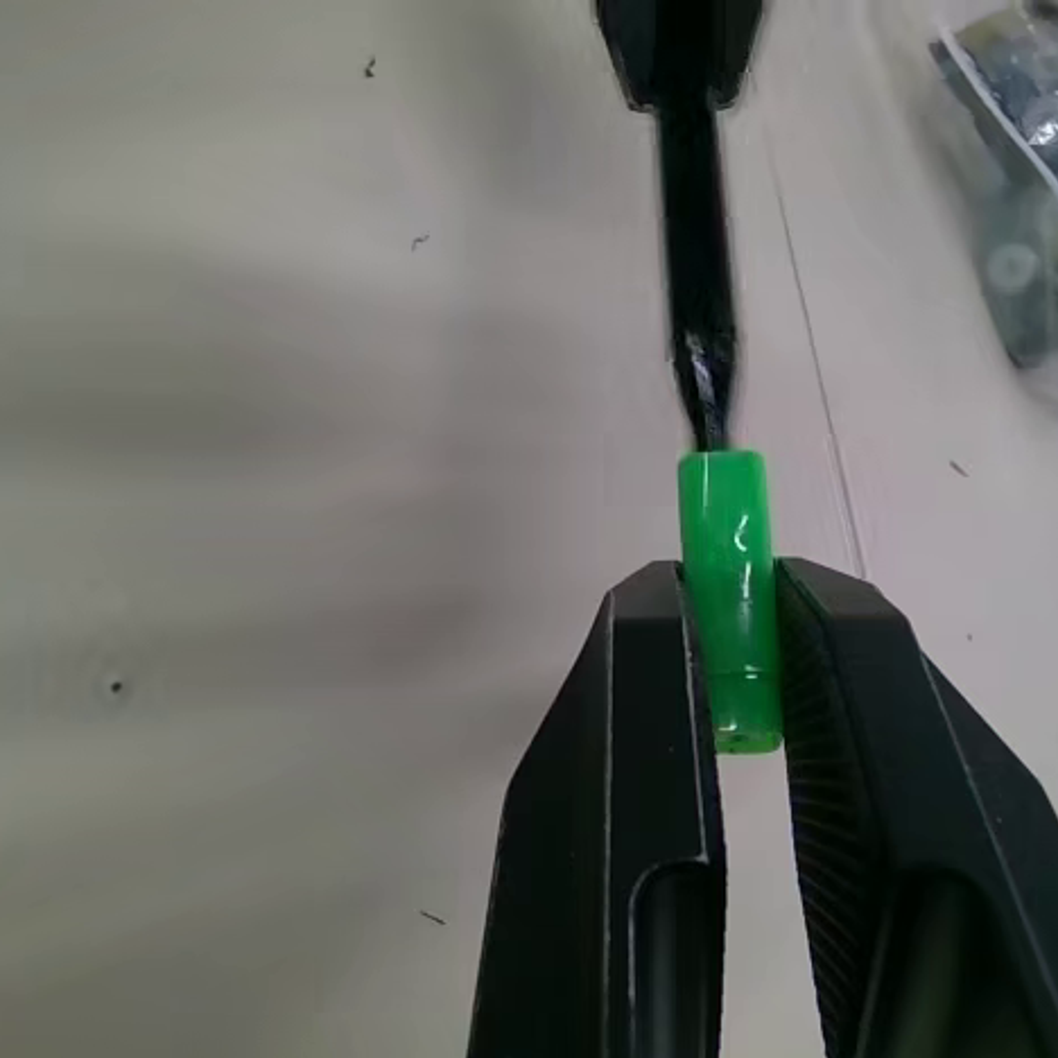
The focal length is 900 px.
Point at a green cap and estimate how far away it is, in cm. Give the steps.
Pixel: (733, 593)
Edge pixels: (720, 450), (743, 754)
Apparent size = √((743 − 720)² + (754 − 450)²) = 305 px
Actual size ≈ 3.3 cm
Distance = focal length × actual size / apparent size = 900 × 3.3 / 305 = 9.7 cm
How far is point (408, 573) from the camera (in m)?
0.180
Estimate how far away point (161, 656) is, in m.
0.146
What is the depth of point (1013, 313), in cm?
42.9
